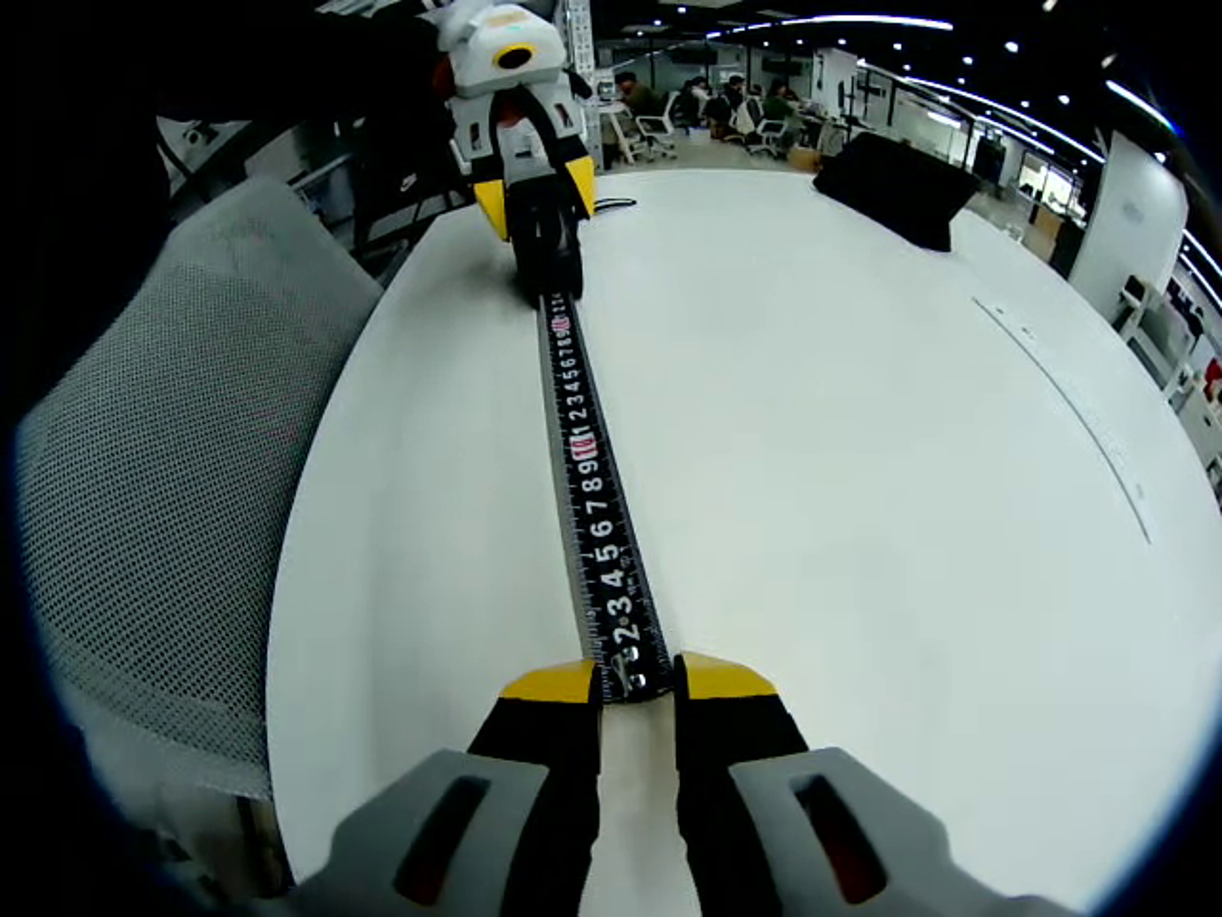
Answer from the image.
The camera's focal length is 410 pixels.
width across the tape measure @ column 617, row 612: 1.0 in
